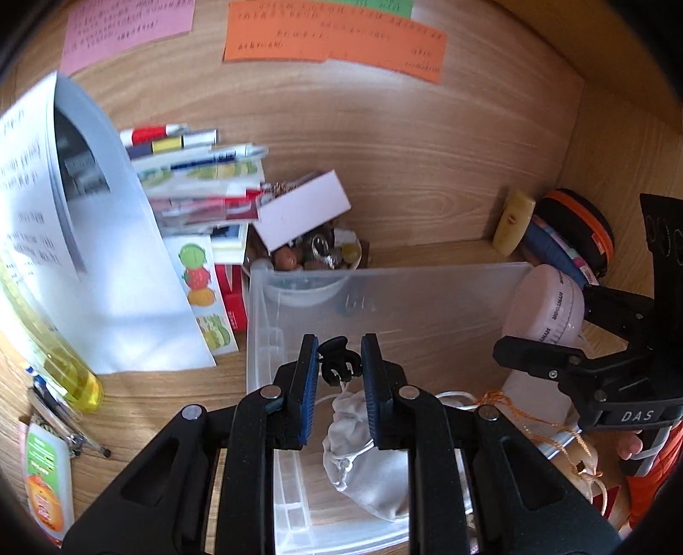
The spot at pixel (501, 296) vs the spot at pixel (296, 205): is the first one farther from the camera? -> Yes.
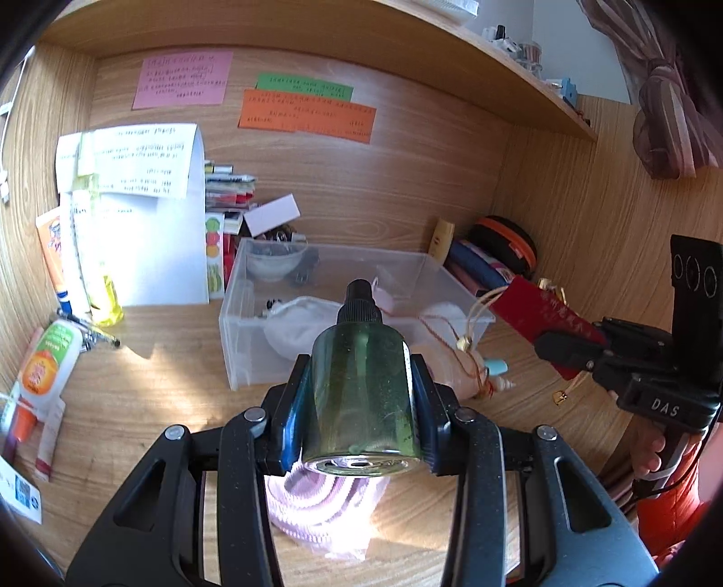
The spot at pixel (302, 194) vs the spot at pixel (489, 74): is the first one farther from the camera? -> Yes.
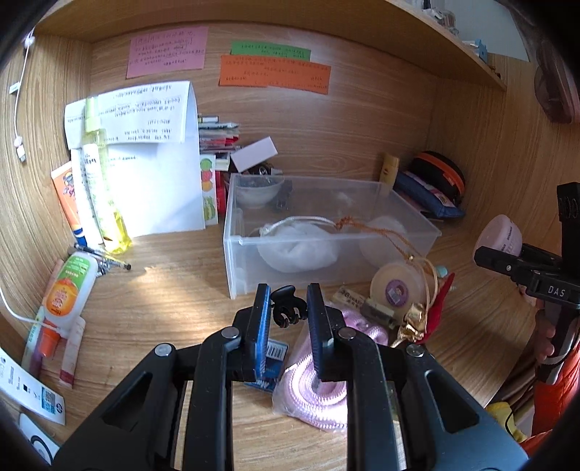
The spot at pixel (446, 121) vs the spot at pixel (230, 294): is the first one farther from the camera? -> Yes.
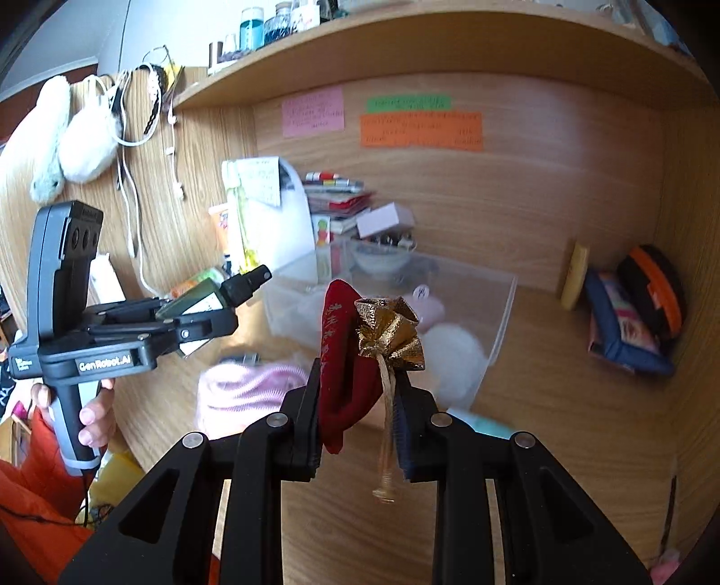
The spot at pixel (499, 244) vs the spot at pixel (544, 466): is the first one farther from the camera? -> Yes.
